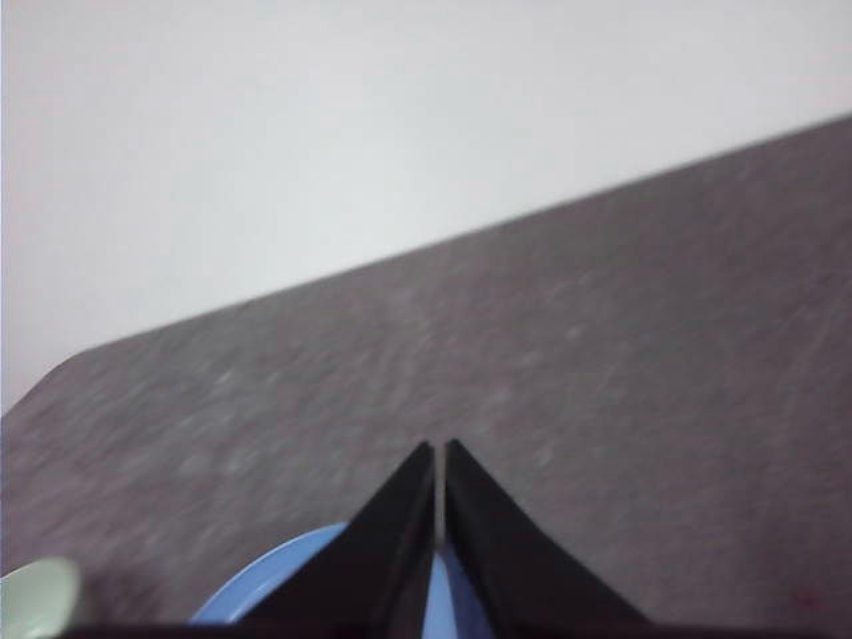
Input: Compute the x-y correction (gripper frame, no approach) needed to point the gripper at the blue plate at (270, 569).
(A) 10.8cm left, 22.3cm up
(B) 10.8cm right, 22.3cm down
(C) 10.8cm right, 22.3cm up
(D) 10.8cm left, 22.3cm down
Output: (D) 10.8cm left, 22.3cm down
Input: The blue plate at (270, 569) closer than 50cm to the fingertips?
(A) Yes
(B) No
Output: (A) Yes
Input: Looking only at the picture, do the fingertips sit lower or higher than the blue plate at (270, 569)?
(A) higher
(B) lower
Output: (A) higher
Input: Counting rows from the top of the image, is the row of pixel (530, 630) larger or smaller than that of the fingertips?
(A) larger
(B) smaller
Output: (A) larger
